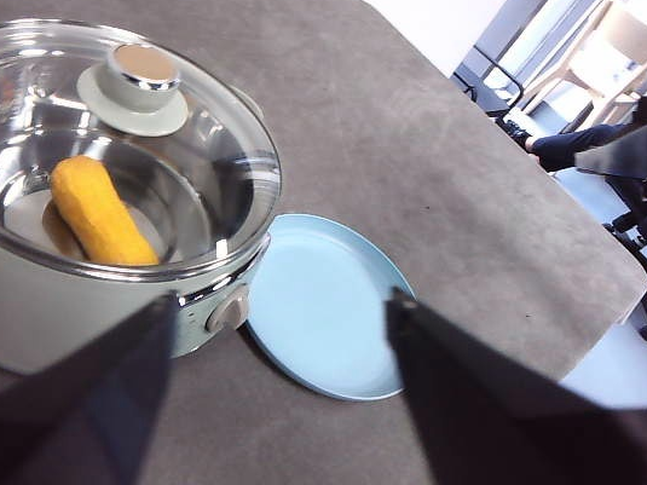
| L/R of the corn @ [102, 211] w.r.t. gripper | left |
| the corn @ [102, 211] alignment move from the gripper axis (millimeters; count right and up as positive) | -126, -73 |
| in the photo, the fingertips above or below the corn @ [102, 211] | below |
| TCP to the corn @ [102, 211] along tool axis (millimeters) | 240 |
